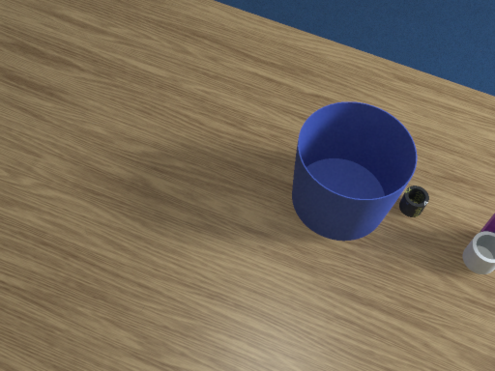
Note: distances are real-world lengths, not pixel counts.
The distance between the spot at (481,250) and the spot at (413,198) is 5 inches.
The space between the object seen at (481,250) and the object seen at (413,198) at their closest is 3 inches.
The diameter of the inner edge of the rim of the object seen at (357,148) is 6 inches.
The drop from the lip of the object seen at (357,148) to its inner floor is 5 inches.
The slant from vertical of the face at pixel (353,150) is 5°.
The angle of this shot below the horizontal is 58°.
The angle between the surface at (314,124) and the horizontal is 87°.
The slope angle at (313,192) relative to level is 87°.
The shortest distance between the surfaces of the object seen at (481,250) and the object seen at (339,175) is 4 inches.
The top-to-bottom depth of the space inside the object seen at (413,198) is 1 inch.
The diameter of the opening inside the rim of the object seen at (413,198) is 1 inch.
